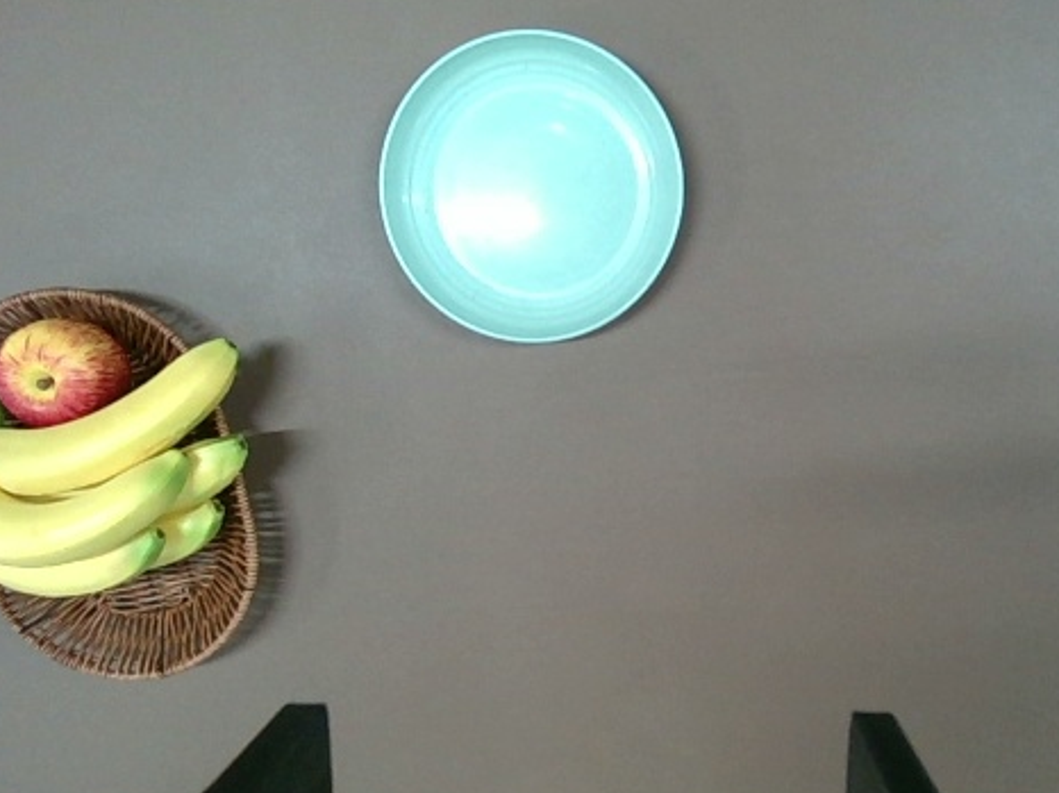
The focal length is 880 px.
If the length of the red-yellow apple at [60, 369] is found by multiplying the length of the plate at [530, 157] by some factor, would a factor smaller than 1 be wrong? Format: JSON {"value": "no"}
Which border of the frame, right or left, lies furthest from the red-yellow apple at [60, 369]? Format: JSON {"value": "right"}
If someone subtracted the length of the plate at [530, 157] from the length of the red-yellow apple at [60, 369] and got a positive number, did they make an error? Format: JSON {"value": "yes"}
Which direction, right or left, would you tug the red-yellow apple at [60, 369] to get it farther from the middle of the image? Format: JSON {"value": "left"}
